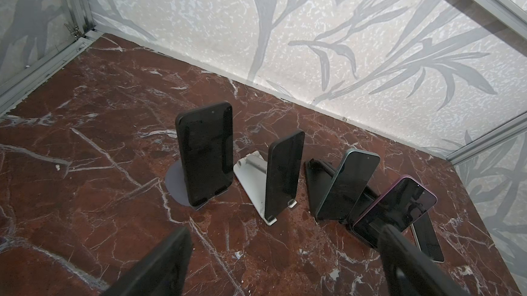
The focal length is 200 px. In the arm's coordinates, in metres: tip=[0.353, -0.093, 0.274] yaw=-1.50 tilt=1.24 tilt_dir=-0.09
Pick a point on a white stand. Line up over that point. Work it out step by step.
White stand: pixel (252, 181)
Going straight down, the gripper lands at: (201, 294)
Offset right in the picture ≈ 0.050 m
Offset up in the picture ≈ 0.154 m
Picture right, in the arm's axes = (cos(yaw), sin(yaw)) = (cos(-1.50), sin(-1.50)) = (0.071, -0.997)
Picture up, in the arm's axes = (-sin(yaw), cos(yaw)) = (0.997, 0.071)
Move = offset right × picture right + offset up × picture up = 0.050 × (0.071, -0.997) + 0.154 × (0.997, 0.071) = (0.157, -0.039) m
Target = tip + move = (0.353, -0.093) + (0.157, -0.039) = (0.510, -0.132) m
Distance to move = √(0.157² + (-0.039)²) = 0.162 m
Lined up before the move (within 0.02 m)? 0.162 ≥ 0.02, so no
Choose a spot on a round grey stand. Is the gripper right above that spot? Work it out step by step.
Round grey stand: pixel (177, 184)
Going straight down, the gripper lands at: (201, 294)
Offset right in the picture ≈ -0.072 m
Offset up in the picture ≈ 0.130 m
Picture right, in the arm's axes = (cos(yaw), sin(yaw)) = (cos(-1.50), sin(-1.50)) = (0.071, -0.997)
Picture up, in the arm's axes = (-sin(yaw), cos(yaw)) = (0.997, 0.071)
Move = offset right × picture right + offset up × picture up = -0.072 × (0.071, -0.997) + 0.130 × (0.997, 0.071) = (0.124, 0.081) m
Target = tip + move = (0.353, -0.093) + (0.124, 0.081) = (0.477, -0.012) m
Distance to move = √(0.124² + 0.081²) = 0.148 m
Lined up (within 0.02 m)? 0.148 ≥ 0.02, so no
